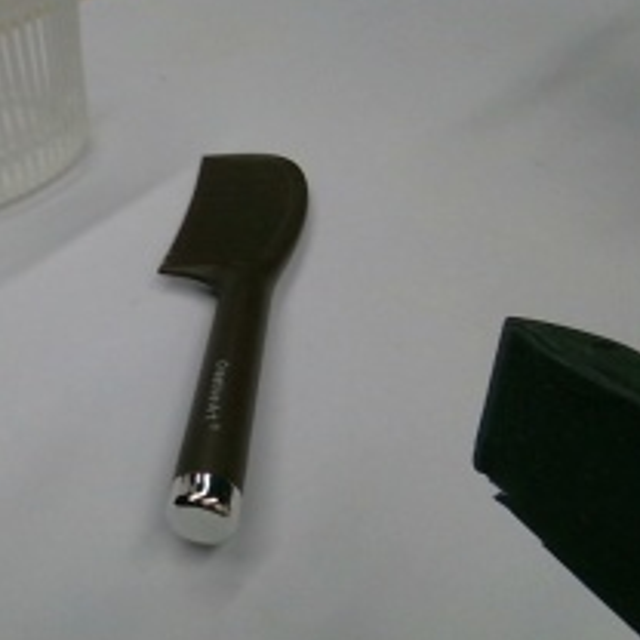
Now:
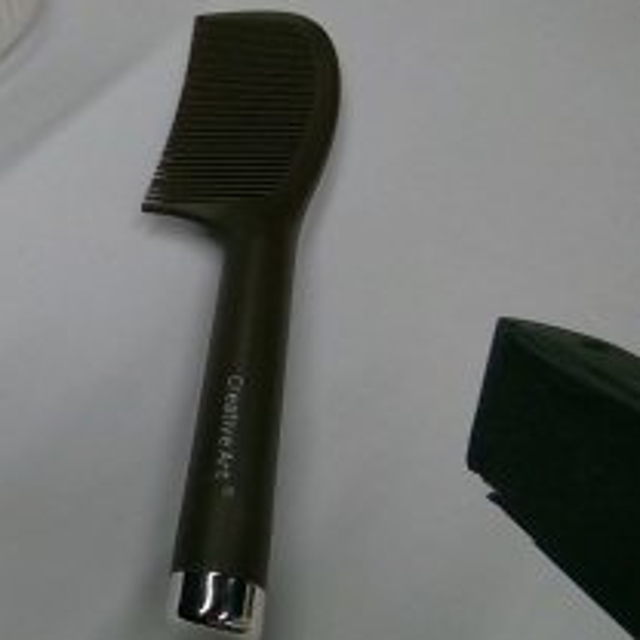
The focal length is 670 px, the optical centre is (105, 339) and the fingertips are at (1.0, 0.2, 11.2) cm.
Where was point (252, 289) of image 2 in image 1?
[236, 312]
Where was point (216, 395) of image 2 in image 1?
[208, 374]
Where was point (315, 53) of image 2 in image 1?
[289, 177]
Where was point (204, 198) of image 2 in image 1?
[203, 263]
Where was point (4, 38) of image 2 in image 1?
[58, 165]
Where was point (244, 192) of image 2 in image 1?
[234, 260]
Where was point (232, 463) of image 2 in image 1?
[218, 411]
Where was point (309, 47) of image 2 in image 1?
[284, 174]
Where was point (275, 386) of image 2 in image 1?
[252, 372]
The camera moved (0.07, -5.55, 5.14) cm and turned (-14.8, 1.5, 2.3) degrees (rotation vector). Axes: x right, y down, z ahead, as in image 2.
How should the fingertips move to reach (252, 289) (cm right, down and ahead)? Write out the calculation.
In image 1: (236, 312)
Lens distortion: small
Without the rotation = (236, 312) rotated by (14.8, -1.5, -2.3) degrees = (219, 128)
Disparity in y = 128 - 289 = -161 px
Pixels from centre = 128 - 339 = -211 px
Depth = (focal length · move down - pixels from centre · move ahead) / disparity = (670 · (-5.55) - (-211) · 5.14) / (-161) = (-3718.5 - (-1084.54)) / (-161) = -2633.96 / (-161) = 16.4 cm
Right of the camera = (x - centre x) · depth / focal length = (252 - 105) · 16.4 / 670 = 3.6 cm
Down from the camera = (y - centre y) · depth / focal length = (289 - 339) · 16.4 / 670 = -1.2 cm
Offset = (right, down, depth) - fingertips = (3.6, -1.2, 16.4) - (1.0, 0.2, 11.2) = (2.6, -1.4, 5.2) cm
Would closing now pinch that exact spot? no
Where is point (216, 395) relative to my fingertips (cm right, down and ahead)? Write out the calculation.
In image 1: (208, 374)
Lens distortion: small
Without the rotation = (208, 374) rotated by (14.8, -1.5, -2.3) degrees = (190, 195)
Disparity in y = 195 - 395 = -200 px
Pixels from centre = 195 - 339 = -144 px
Depth = (focal length · move down - pixels from centre · move ahead) / disparity = (670 · (-5.55) - (-144) · 5.14) / (-200) = (-3718.5 - (-740.16)) / (-200) = -2978.34 / (-200) = 14.9 cm
Right of the camera = (x - centre x) · depth / focal length = (216 - 105) · 14.9 / 670 = 2.5 cm
Down from the camera = (y - centre y) · depth / focal length = (395 - 339) · 14.9 / 670 = 1.2 cm
Offset = (right, down, depth) - fingertips = (2.5, 1.2, 14.9) - (1.0, 0.2, 11.2) = (1.5, 1.0, 3.7) cm
Would closing now pinch that exact spot? no
